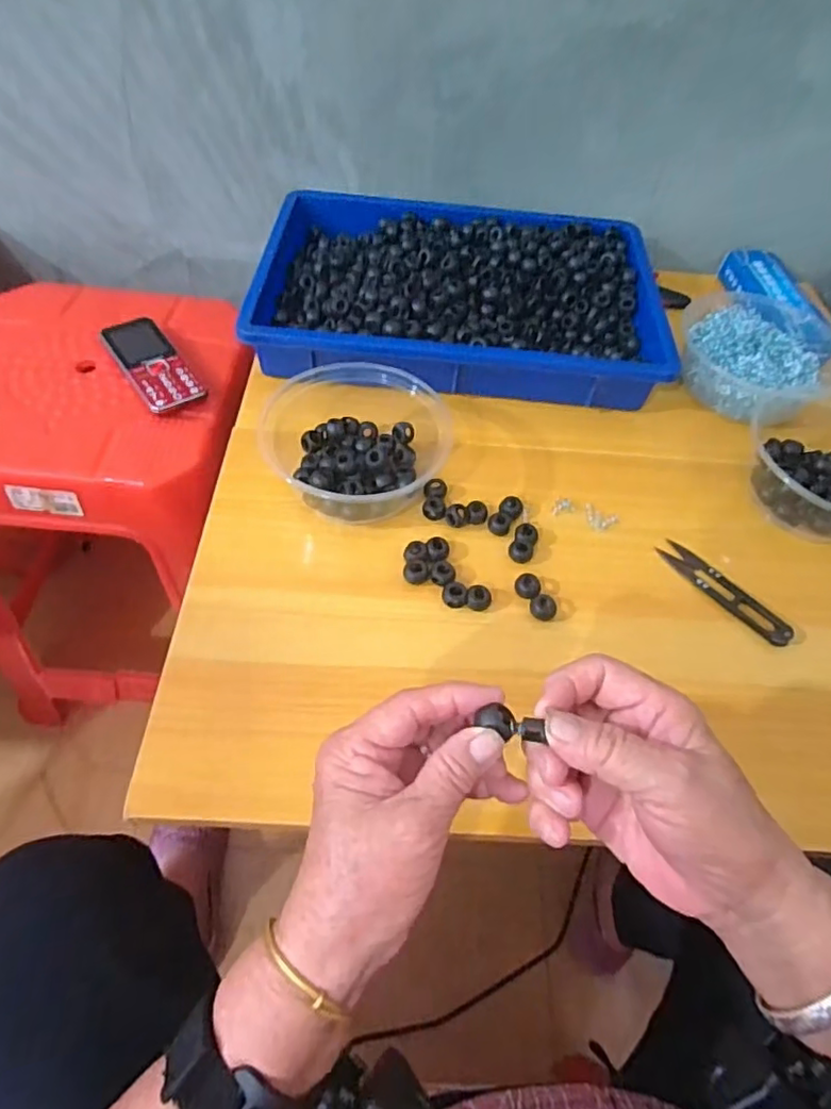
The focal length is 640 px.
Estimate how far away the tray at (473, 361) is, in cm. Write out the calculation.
Opposite edges: (236, 317), (679, 358)
Real size across the view ≈ 42.6 cm
Size in the image = sqrt((679 - 236)^2 + (358 - 317)^2) = 445 px
Distance = focal length * real size / size in the image = 640 * 42.6 / 445 = 61.3 cm
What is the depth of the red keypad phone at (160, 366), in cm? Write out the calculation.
Opposite edges: (120, 323), (184, 407)
Real size across the view ≈ 9.8 cm
Size in the image = sqrt((184 - 120)^2 + (407 - 323)^2) = 106 px
Distance = focal length * real size / size in the image = 640 * 9.8 / 106 = 59.2 cm
